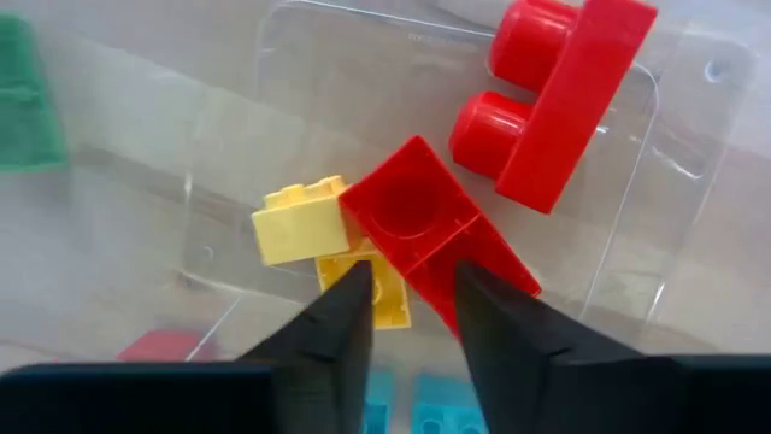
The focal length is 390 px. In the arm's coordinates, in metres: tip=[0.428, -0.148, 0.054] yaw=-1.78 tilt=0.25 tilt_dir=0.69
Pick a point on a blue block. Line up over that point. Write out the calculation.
Blue block: pixel (446, 409)
Spot straight below the gripper: (425, 271)
Error right in the image ~ 0.008 m
Error up in the image ~ -0.071 m
Image right, in the arm's axes = (cos(yaw), sin(yaw)) = (cos(-1.78), sin(-1.78)) = (-0.208, -0.978)
Image up, in the arm's axes = (-sin(yaw), cos(yaw)) = (0.978, -0.208)
Move = error right * image right + error up * image up = 0.008 * (-0.208, -0.978) + (-0.071) * (0.978, -0.208) = (-0.071, 0.007) m
Goal = tip + move = (0.428, -0.148) + (-0.071, 0.007) = (0.357, -0.141) m
Distance to move = sqrt((-0.071)**2 + 0.007**2) = 0.071 m
Already lined up (within 0.02 m)? 0.071 >= 0.02, so no
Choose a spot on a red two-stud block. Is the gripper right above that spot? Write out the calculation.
Red two-stud block: pixel (413, 210)
Spot straight below the gripper: (425, 271)
Error right in the image ~ -0.005 m
Error up in the image ~ 0.017 m
Image right, in the arm's axes = (cos(yaw), sin(yaw)) = (cos(-1.78), sin(-1.78)) = (-0.208, -0.978)
Image up, in the arm's axes = (-sin(yaw), cos(yaw)) = (0.978, -0.208)
Move = error right * image right + error up * image up = -0.005 * (-0.208, -0.978) + 0.017 * (0.978, -0.208) = (0.018, 0.001) m
Goal = tip + move = (0.428, -0.148) + (0.018, 0.001) = (0.446, -0.147) m
Distance to move = sqrt(0.018**2 + 0.001**2) = 0.018 m
Lined up (within 0.02 m)? 0.018 < 0.02, so yes
